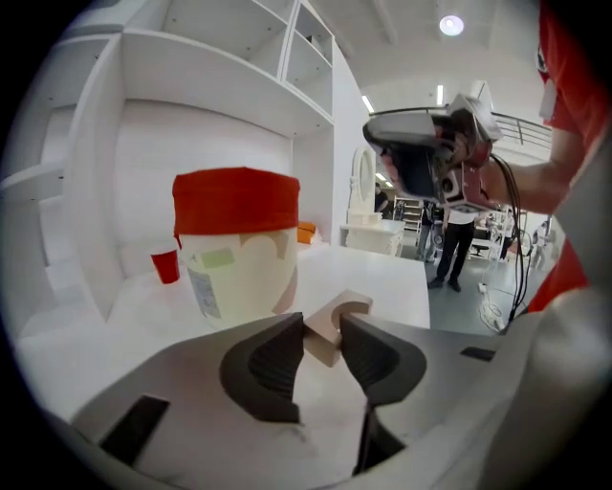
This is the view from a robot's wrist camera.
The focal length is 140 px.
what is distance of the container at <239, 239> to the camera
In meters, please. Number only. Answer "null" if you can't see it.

0.136

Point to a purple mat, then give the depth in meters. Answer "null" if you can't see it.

null

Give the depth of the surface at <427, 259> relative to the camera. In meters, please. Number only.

2.255

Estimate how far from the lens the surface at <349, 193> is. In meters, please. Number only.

1.189

